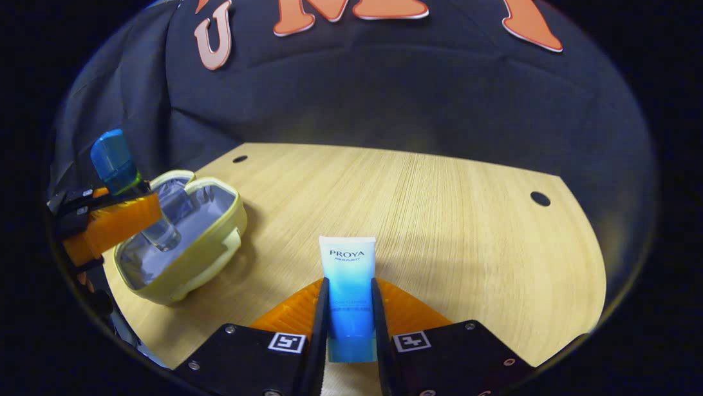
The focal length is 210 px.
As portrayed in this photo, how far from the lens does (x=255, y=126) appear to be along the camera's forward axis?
61.0 cm

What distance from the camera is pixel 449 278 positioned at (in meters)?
0.235

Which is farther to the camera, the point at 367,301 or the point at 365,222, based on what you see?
the point at 365,222

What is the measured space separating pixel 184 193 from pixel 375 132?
47.7 centimetres

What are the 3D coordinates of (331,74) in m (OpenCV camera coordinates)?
(-0.043, -0.314, 0.391)

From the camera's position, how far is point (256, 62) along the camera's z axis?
0.403 meters

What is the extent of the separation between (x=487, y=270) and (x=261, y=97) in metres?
0.694

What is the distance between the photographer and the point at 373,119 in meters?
0.464

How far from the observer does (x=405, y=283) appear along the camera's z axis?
241 millimetres

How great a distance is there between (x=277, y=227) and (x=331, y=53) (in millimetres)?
420

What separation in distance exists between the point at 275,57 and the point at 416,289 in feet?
2.015

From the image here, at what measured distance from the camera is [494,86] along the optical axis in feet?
0.908

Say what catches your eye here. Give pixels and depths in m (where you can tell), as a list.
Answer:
- blue-and-white tube [349, 295]: 0.123 m
- open suitcase [190, 244]

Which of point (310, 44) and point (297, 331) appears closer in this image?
point (297, 331)

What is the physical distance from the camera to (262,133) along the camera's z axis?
0.630 metres

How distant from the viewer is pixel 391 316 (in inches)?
3.55

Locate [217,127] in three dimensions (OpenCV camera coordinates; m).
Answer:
(-0.538, -0.319, 0.668)

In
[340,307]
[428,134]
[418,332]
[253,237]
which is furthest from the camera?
[428,134]
